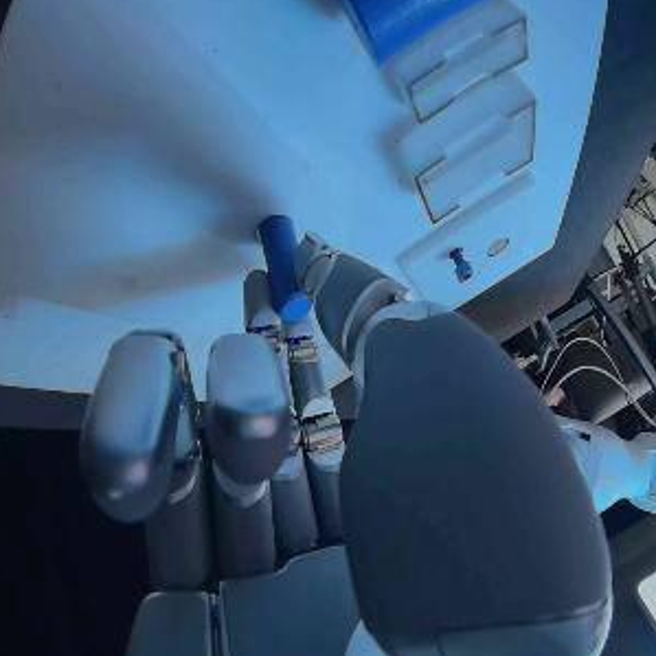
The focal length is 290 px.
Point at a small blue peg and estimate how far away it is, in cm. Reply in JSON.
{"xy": [279, 264], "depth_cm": 11.8}
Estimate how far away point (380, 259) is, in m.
0.20
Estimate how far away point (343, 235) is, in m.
0.17
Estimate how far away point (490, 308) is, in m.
0.41
